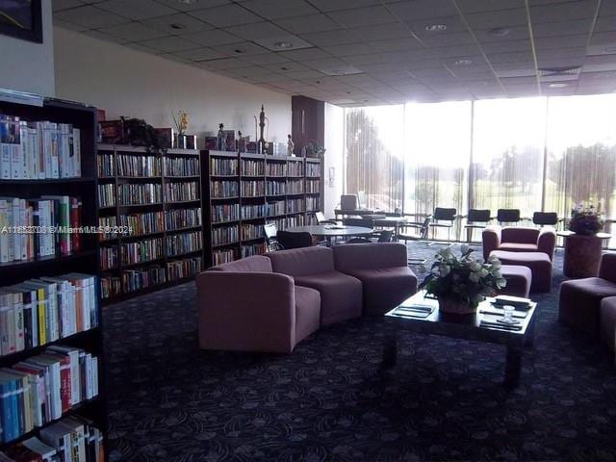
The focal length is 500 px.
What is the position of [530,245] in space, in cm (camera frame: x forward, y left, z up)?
(785, -351, -24)

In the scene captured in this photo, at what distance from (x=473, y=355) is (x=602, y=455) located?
1.62m

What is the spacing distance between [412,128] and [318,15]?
6805mm

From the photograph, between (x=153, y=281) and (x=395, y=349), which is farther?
(x=153, y=281)

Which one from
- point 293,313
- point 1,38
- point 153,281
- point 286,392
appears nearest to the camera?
point 1,38

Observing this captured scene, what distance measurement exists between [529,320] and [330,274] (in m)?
2.25

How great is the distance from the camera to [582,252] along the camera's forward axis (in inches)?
295

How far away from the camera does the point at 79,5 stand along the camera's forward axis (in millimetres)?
5180

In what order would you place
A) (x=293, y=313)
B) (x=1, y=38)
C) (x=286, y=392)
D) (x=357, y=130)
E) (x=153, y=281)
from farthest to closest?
(x=357, y=130), (x=153, y=281), (x=293, y=313), (x=286, y=392), (x=1, y=38)

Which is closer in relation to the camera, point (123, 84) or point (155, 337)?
point (155, 337)

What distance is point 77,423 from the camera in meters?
2.62

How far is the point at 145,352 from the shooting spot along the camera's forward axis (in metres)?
4.48

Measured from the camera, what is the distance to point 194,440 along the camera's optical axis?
302 cm

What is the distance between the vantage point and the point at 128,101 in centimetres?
697

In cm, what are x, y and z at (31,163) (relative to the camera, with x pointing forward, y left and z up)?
(235, 131, 32)

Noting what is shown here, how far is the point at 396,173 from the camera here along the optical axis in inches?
483

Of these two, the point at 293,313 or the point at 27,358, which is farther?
the point at 293,313

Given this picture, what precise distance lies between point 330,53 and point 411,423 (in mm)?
5548

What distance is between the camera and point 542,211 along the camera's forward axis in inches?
431

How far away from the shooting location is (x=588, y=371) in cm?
407

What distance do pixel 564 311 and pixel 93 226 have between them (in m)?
4.81

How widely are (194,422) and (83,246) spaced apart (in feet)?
4.52

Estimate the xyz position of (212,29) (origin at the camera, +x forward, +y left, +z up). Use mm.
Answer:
(6035, 1161, 2444)
